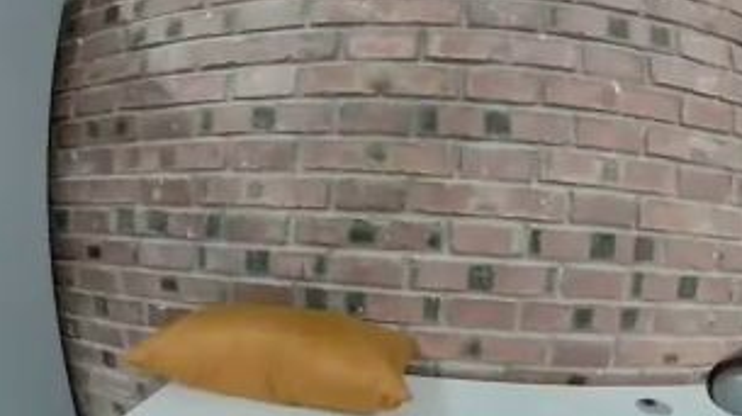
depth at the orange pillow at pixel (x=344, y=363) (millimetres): 419
